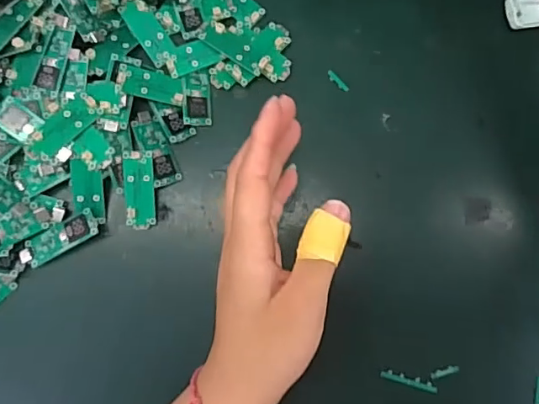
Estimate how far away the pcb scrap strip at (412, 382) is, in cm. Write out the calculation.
Edges: (380, 372), (437, 389)
Real span ≈ 3.9 cm
Span in the image = √((437 − 380)² + (389 − 372)²) = 59 px
Focal length ≈ 510 px
Depth = focal length × real span / span in the image = 510 × 3.9 / 59 = 33.7 cm
